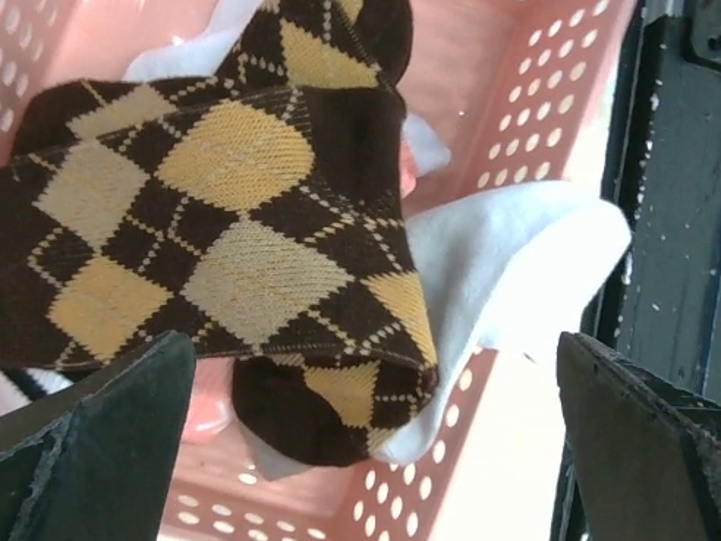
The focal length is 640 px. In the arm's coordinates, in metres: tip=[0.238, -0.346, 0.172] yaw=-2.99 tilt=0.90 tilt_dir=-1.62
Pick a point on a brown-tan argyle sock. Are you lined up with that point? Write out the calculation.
Brown-tan argyle sock: at (188, 210)
Where the gripper would land, going straight down: (345, 338)
Offset right in the image ≈ -0.045 m
Offset up in the image ≈ 0.038 m
Image right, in the arm's axes = (cos(yaw), sin(yaw)) = (cos(-2.99), sin(-2.99)) = (-0.989, -0.151)
Image up, in the arm's axes = (-sin(yaw), cos(yaw)) = (0.151, -0.989)
Move = offset right × image right + offset up × image up = -0.045 × (-0.989, -0.151) + 0.038 × (0.151, -0.989) = (0.050, -0.031) m
New position = tip + move = (0.238, -0.346) + (0.050, -0.031) = (0.288, -0.377) m
Length of the move = √(0.050² + (-0.031)²) = 0.059 m
Lined up (within 0.02 m)? 0.059 ≥ 0.02, so no
